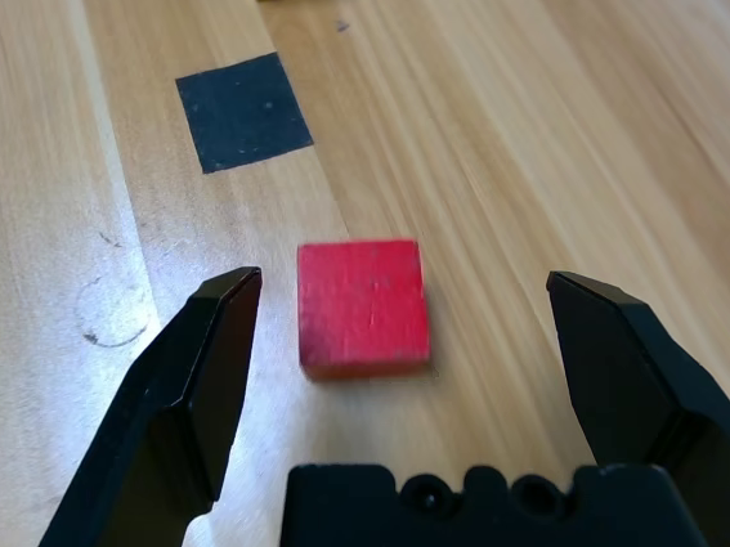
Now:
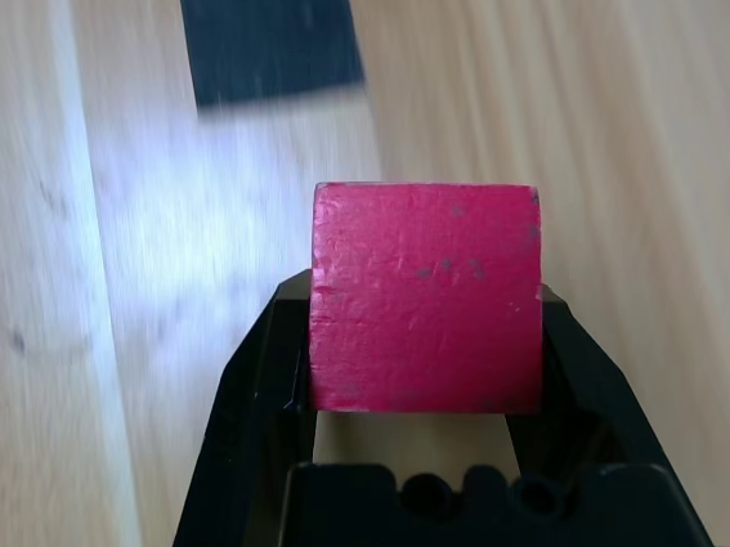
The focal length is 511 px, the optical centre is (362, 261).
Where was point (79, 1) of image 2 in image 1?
[116, 117]
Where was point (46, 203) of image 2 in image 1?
[104, 244]
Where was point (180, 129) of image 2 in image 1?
[193, 187]
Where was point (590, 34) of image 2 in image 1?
[453, 96]
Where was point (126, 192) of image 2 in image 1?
[160, 229]
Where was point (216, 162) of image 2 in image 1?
[220, 203]
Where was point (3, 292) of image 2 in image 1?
[78, 304]
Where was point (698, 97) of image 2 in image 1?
[527, 123]
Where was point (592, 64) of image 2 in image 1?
[457, 113]
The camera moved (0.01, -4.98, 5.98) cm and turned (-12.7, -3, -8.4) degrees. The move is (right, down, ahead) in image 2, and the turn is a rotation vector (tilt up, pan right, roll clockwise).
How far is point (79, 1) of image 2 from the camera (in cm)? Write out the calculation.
In image 1: (116, 117)
Lens distortion: small
Without the rotation = (116, 117) rotated by (12.7, 3, 8.4) degrees = (159, -47)
Parallax in x = 159 - 79 = 80 px
Pixels from centre = 159 - 362 = -203 px
Depth = (focal length * move right - pixels from centre * move ahead) / parallax = (511 * 0.01 - (-203) * 5.98) / 80 = (5.11 - (-1213.94)) / 80 = 1219.05 / 80 = 15.2 cm
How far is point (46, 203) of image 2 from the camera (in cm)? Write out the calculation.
In image 1: (104, 244)
Lens distortion: small
Without the rotation = (104, 244) rotated by (12.7, 3, 8.4) degrees = (141, 93)
Parallax in y = 93 - 203 = -110 px
Pixels from centre = 93 - 261 = -168 px
Depth = (focal length * move down - pixels from centre * move ahead) / parallax = (511 * (-4.98) - (-168) * 5.98) / (-110) = (-2544.78 - (-1004.64)) / (-110) = -1540.14 / (-110) = 14.0 cm
